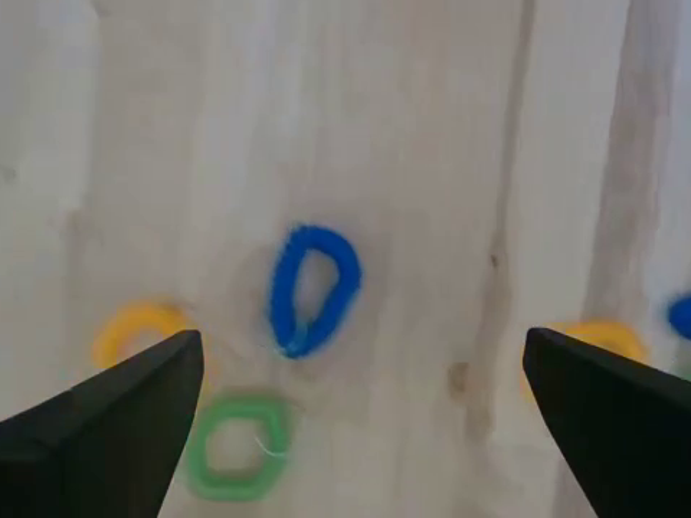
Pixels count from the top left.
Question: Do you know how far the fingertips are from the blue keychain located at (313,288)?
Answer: 10.2 cm

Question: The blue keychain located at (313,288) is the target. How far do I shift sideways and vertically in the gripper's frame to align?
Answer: left by 1.2 cm, down by 2.7 cm

